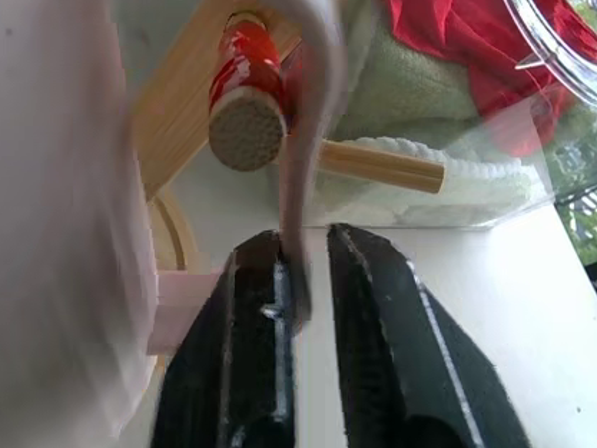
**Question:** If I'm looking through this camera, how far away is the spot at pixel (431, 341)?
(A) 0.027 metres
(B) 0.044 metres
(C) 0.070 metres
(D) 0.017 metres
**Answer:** C

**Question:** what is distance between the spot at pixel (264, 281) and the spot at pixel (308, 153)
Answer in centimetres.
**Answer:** 2.1 centimetres

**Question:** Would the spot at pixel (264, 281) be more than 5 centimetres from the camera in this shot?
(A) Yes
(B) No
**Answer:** A

